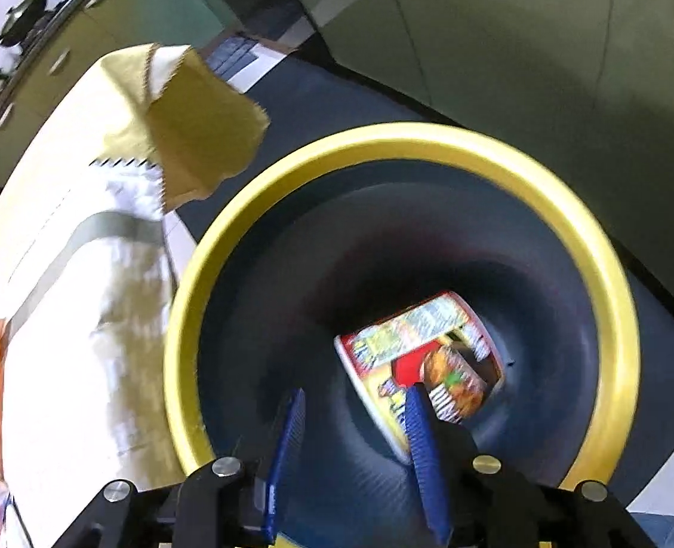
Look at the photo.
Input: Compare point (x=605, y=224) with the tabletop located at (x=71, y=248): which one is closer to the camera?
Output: the tabletop located at (x=71, y=248)
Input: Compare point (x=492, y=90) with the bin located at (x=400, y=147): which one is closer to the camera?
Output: the bin located at (x=400, y=147)
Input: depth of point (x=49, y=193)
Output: about 240 mm
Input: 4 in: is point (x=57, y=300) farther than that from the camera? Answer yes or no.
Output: yes
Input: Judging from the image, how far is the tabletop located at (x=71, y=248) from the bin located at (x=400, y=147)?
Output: about 206 mm
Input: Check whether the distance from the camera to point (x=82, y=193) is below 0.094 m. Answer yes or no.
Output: no
